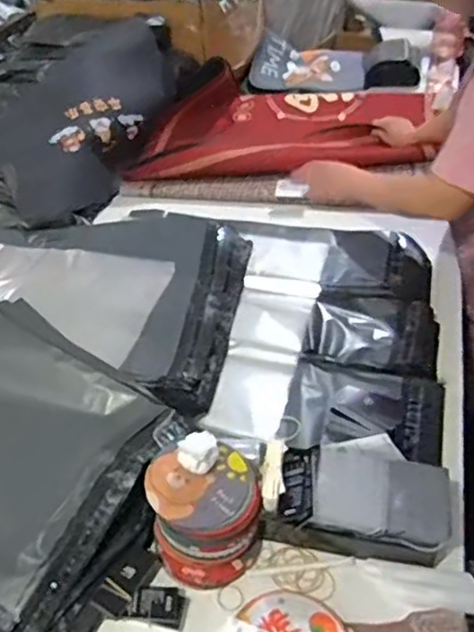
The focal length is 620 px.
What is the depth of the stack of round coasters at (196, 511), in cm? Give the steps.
Endpoints: (204, 431), (204, 589)
True span ~ 21.2 cm
Span in pixels = 589 - 431 = 158 px
Depth = focal length * true span / span in pixels = 620 * 21.2 / 158 = 83.2 cm
